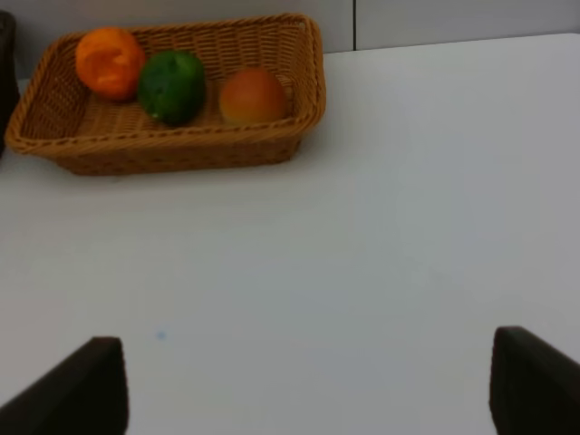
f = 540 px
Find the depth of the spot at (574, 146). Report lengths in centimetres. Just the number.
50.7

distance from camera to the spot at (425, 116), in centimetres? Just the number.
55.7

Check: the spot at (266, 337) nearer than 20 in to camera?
Yes.

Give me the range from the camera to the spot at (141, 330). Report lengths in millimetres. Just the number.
430

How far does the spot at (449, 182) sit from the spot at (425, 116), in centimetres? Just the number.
9.5

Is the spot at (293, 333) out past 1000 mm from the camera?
No.

